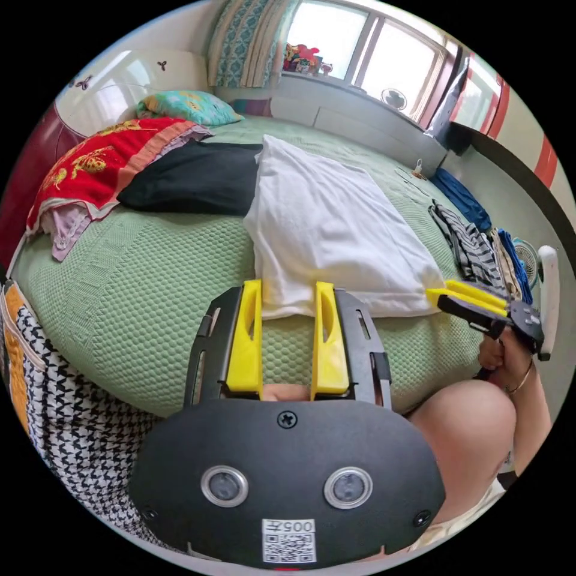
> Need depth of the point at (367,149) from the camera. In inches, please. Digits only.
38.2
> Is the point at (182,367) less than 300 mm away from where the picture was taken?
yes
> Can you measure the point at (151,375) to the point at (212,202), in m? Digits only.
0.227
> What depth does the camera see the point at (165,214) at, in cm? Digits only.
20.5
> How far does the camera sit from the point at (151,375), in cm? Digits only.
12.1
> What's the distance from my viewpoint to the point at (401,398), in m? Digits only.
0.162
